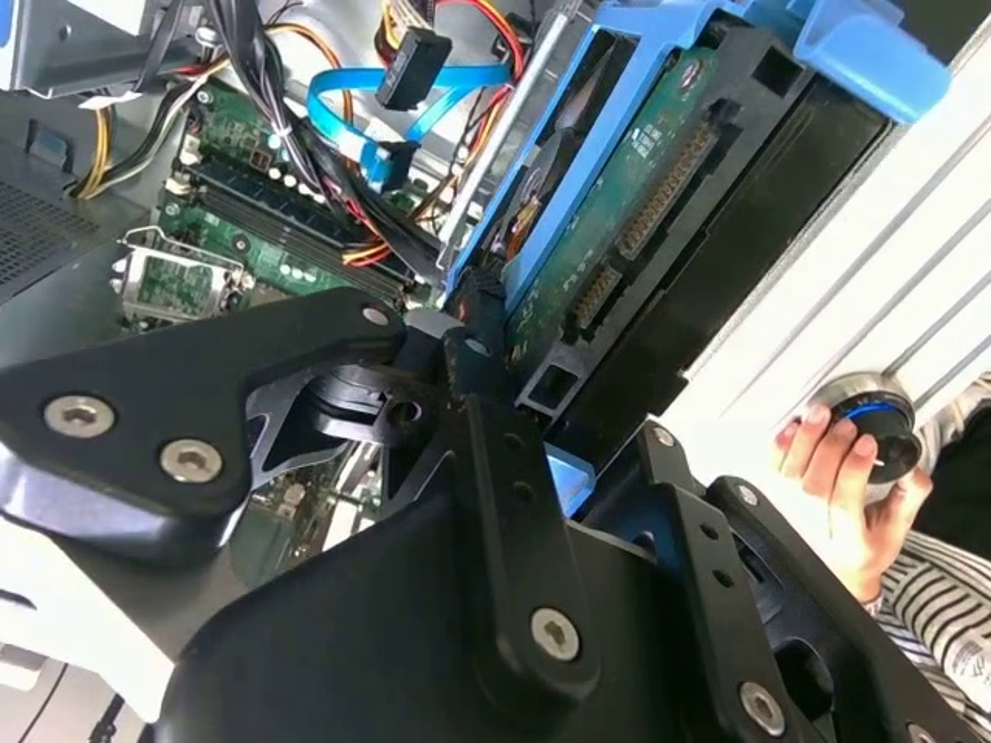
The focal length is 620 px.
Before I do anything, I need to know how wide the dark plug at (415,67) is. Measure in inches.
0.5 inches.
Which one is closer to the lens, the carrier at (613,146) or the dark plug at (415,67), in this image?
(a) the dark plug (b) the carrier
(b) the carrier
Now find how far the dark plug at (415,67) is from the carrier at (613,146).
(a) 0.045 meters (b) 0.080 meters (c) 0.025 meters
(b) 0.080 meters
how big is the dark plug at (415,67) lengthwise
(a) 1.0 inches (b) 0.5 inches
(a) 1.0 inches
